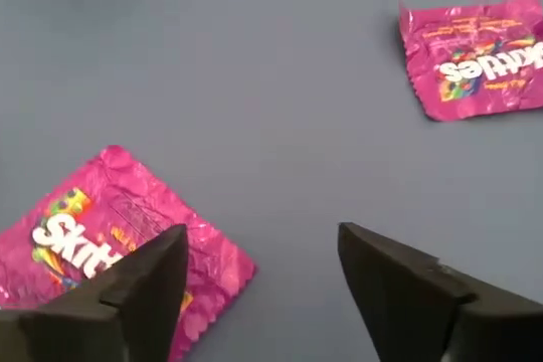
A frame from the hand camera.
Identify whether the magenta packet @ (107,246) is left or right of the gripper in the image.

It's left for the magenta packet @ (107,246).

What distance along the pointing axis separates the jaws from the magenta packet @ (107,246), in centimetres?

Approximately 2 centimetres.

